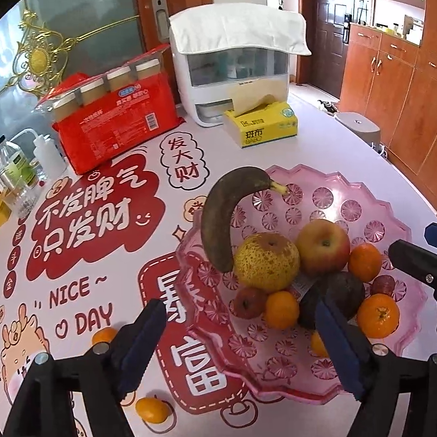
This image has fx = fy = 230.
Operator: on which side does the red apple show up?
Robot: right
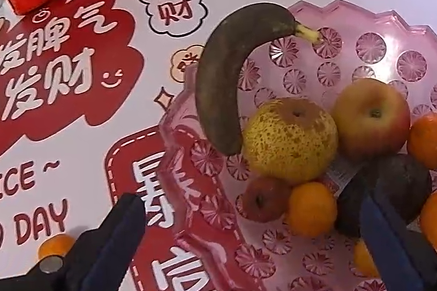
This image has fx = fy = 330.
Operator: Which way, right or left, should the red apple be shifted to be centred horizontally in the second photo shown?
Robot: left
